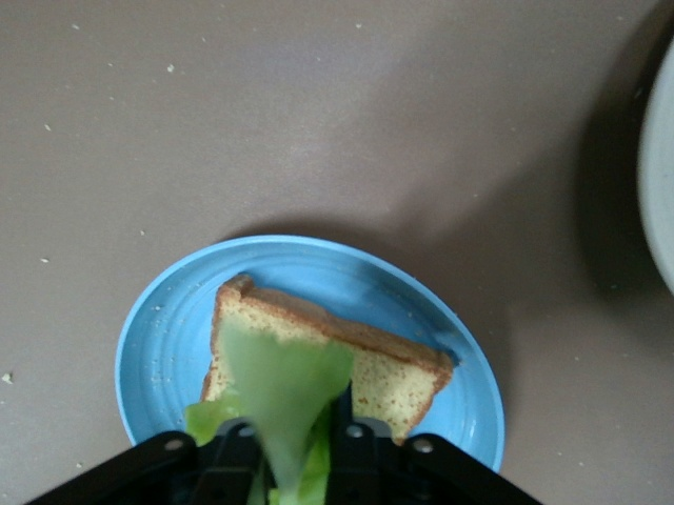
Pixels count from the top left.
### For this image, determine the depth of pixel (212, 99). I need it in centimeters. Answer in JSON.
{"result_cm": 19.1}

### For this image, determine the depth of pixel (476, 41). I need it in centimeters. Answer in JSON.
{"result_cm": 16.4}

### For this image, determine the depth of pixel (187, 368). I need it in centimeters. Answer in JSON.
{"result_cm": 22.5}

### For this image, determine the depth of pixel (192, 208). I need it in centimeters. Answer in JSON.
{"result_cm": 20.9}

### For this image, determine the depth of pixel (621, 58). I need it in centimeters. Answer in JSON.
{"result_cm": 15.6}

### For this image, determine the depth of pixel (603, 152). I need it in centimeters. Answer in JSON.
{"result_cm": 16.6}

